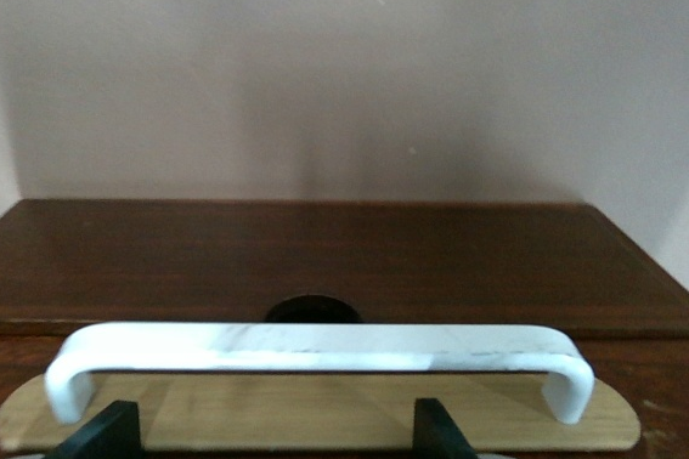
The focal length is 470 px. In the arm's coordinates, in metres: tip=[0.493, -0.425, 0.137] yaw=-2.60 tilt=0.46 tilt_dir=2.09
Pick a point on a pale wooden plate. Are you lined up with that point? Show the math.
Pale wooden plate: pixel (312, 413)
Spot straight below the gripper: (287, 214)
Gap right in the picture ≈ 0.014 m
Gap up in the picture ≈ 0.011 m, after correcting for the viewing angle (in raw pixels, the point is below the landing spot)
Picture right, in the arm's axes = (cos(yaw), sin(yaw)) = (cos(-2.60), sin(-2.60)) = (-0.857, -0.516)
Picture up, in the arm's axes = (-sin(yaw), cos(yaw)) = (0.516, -0.857)
Move = gap right × picture right + gap up × picture up = 0.014 × (-0.857, -0.516) + 0.011 × (0.516, -0.857) = (-0.006, -0.017) m
Goal = tip + move = (0.493, -0.425) + (-0.006, -0.017) = (0.487, -0.442) m
Distance to move = √((-0.006)² + (-0.017)²) = 0.018 m
Lined up (within 0.02 m)? 0.018 < 0.02, so yes
